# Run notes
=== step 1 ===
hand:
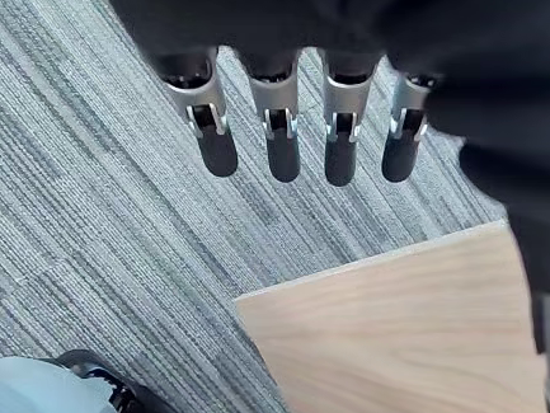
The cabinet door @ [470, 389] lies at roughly 8 in from the camera.
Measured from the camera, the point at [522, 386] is 7 in away.
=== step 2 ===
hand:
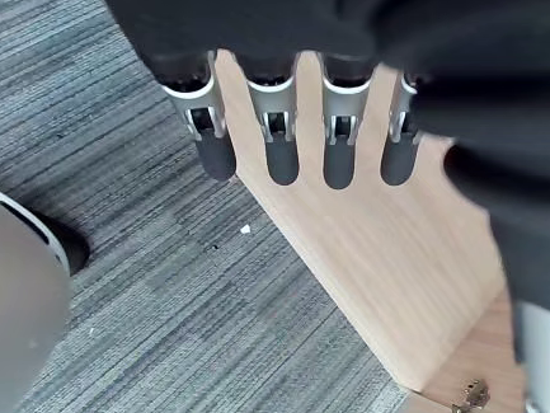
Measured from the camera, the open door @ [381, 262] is 25 in away.
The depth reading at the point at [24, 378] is 8 in.
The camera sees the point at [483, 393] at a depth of 21 in.
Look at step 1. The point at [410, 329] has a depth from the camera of 9 in.
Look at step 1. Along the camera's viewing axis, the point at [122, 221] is 23 in out.
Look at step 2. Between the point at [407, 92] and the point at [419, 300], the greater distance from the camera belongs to the point at [419, 300].
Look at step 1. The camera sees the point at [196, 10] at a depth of 3 in.
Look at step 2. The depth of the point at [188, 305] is 24 in.
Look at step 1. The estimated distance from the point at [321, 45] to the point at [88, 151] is 23 in.
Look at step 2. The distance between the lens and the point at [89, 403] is 21 in.
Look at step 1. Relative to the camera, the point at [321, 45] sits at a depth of 3 in.
